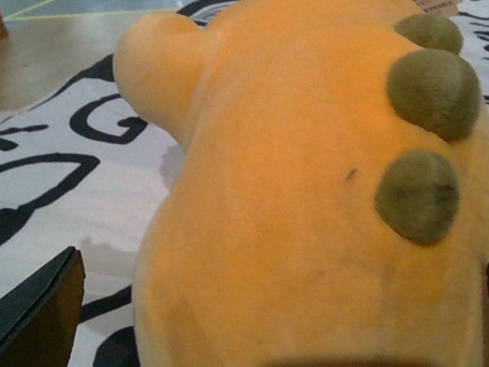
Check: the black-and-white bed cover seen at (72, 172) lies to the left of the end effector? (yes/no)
yes
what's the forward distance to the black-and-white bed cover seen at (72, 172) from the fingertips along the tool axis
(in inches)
6.7 in
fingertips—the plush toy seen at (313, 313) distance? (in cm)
1.1 cm
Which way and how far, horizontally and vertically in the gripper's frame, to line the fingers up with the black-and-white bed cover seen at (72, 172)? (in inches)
left: 4.3 in and down: 3.3 in
